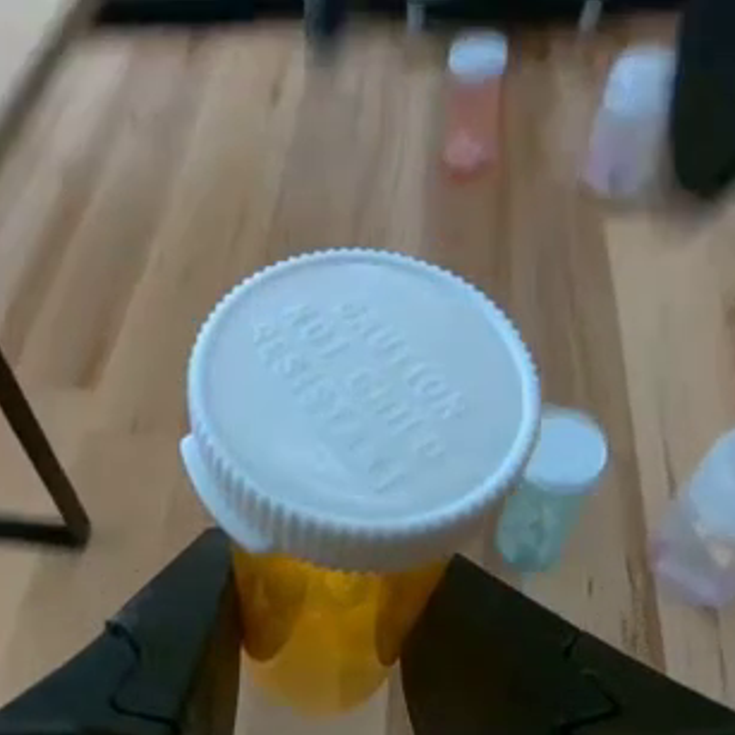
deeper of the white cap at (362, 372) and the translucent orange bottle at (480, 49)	the translucent orange bottle
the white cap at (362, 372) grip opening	28 millimeters
